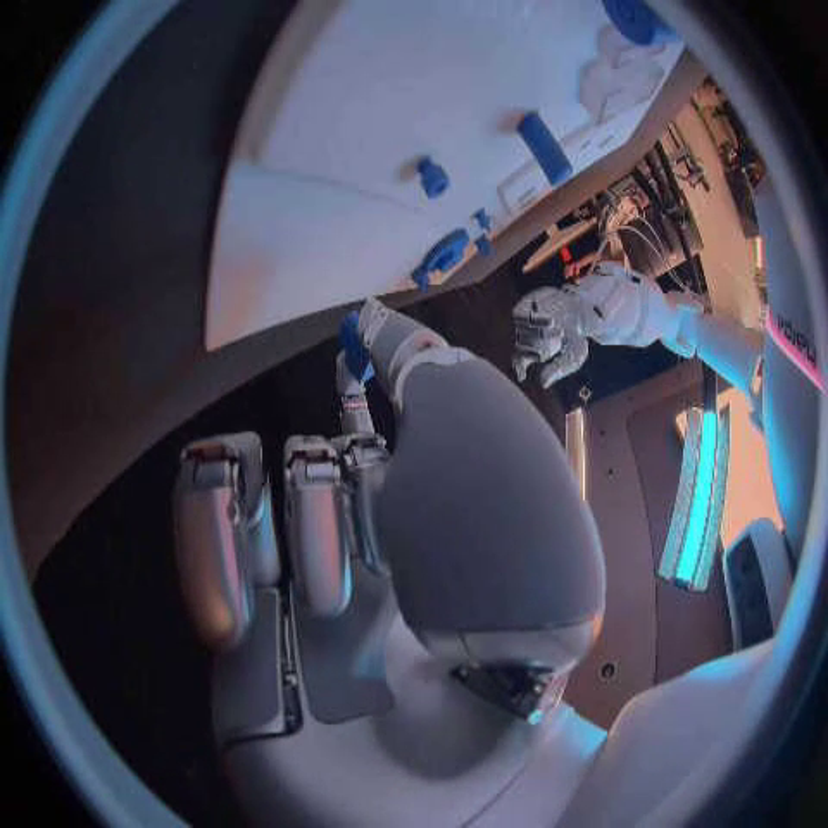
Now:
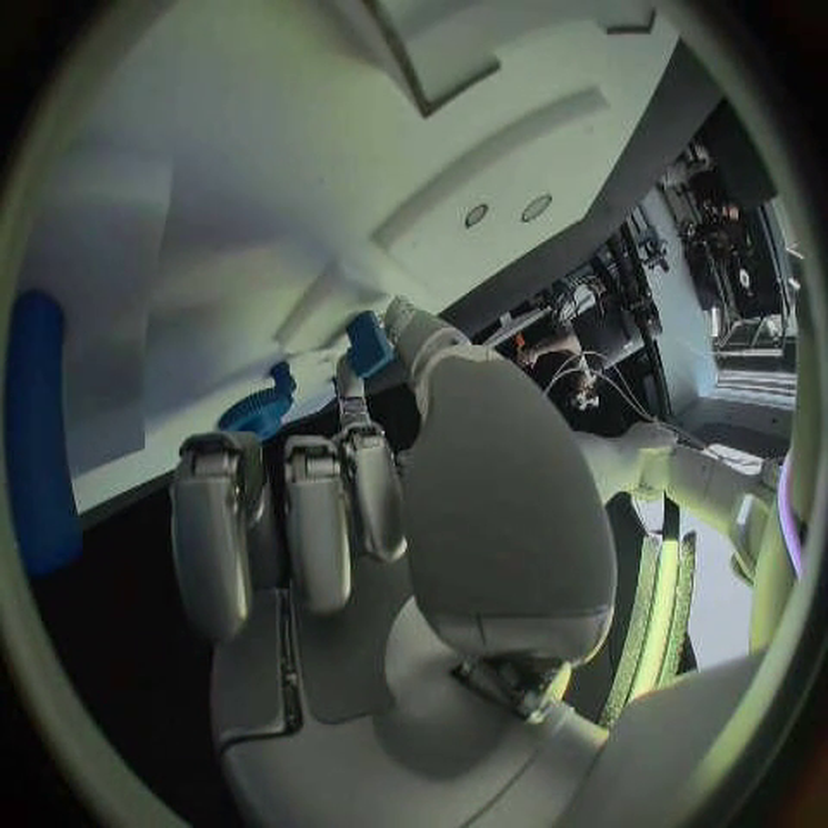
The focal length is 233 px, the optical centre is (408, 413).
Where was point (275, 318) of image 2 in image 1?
[507, 175]
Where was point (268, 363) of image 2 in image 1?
[481, 204]
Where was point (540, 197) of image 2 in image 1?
[607, 137]
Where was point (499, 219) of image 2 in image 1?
[589, 147]
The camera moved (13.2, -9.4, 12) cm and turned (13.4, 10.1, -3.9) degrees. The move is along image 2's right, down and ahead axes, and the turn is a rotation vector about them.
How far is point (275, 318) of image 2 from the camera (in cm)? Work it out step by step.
Match in image 1: (507, 175)
Lens distortion: too large to triangulate
Depth by eye ≈ 9.4 cm
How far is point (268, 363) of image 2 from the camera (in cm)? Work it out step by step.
Match in image 1: (481, 204)
Lens distortion: too large to triangulate
Depth by eye ≈ 12.4 cm
